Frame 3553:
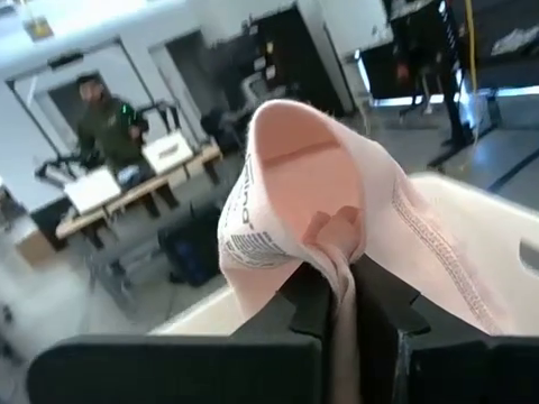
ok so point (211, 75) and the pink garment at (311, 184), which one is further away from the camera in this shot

point (211, 75)

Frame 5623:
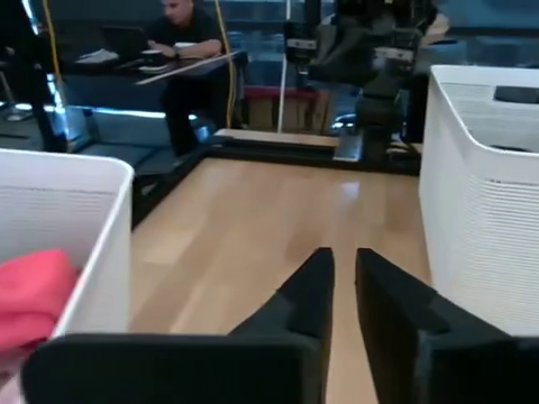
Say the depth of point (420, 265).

0.47 m

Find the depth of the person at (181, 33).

2.75 m

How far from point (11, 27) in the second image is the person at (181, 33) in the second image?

1.03 m

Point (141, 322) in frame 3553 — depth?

2.80 m

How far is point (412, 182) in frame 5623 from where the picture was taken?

0.68 m

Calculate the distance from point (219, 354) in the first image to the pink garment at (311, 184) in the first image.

0.08 m

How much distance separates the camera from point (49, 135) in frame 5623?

3.02 m

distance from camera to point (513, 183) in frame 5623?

0.26 m

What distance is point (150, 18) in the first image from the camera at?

3.58 m

